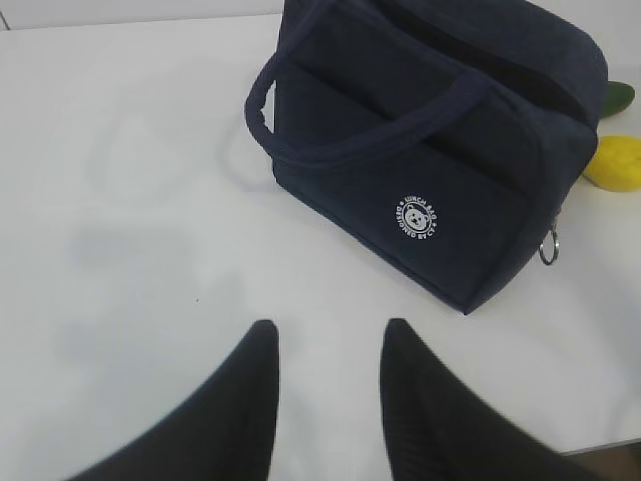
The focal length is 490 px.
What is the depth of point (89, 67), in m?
0.594
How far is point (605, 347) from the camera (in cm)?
40.3
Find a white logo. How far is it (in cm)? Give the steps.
Location: (415, 215)
Opposite edges: (400, 201), (433, 235)
Apparent size = √((433 − 400)² + (235 − 201)²) = 47 px
True size ≈ 3.7 cm
Depth = focal length × true size ÷ apparent size = 490 × 3.7 ÷ 47 = 38.6 cm
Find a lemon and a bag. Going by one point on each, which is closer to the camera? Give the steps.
Lemon: at (613, 170), depth ≈ 49.9 cm
Bag: at (435, 122), depth ≈ 30.2 cm
Comparison: 30.2 < 49.9
Answer: bag
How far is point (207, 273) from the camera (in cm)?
43.4
